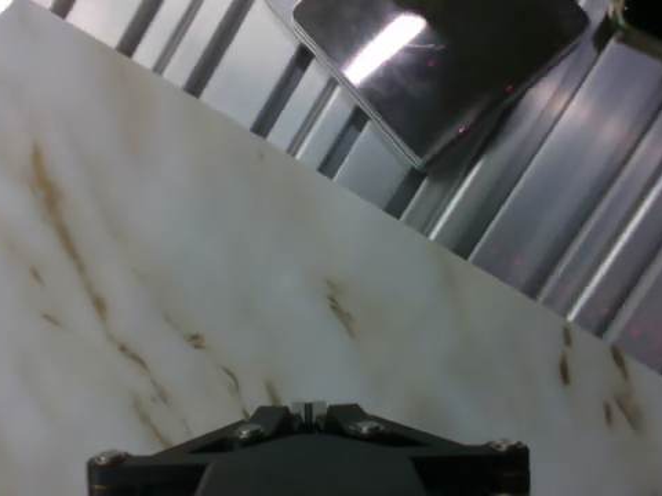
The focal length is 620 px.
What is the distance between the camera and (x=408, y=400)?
31.6cm

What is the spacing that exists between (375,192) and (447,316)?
0.235ft

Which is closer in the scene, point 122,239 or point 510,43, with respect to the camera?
point 510,43

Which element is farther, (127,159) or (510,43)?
(127,159)

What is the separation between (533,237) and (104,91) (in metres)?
0.227

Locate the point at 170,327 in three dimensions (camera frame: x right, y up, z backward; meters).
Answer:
(-0.083, -0.041, -0.319)

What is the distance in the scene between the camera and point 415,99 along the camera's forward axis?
29.4cm

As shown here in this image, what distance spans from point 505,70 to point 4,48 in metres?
0.249

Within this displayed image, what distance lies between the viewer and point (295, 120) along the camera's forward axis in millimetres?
312

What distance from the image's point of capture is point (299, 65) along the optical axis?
0.310 metres

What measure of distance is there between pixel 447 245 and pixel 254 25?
146mm

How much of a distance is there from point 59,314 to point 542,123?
0.860ft

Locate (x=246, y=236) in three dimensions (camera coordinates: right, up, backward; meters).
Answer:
(-0.043, 0.006, -0.314)

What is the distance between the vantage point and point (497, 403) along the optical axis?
0.314 meters

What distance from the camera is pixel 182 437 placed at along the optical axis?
1.057 feet

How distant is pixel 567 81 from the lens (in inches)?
12.02

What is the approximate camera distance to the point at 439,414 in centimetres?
31.6

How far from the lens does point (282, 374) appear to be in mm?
318

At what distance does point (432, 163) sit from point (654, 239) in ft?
0.381

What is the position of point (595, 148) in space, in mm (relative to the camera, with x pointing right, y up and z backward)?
(129, 49, -307)
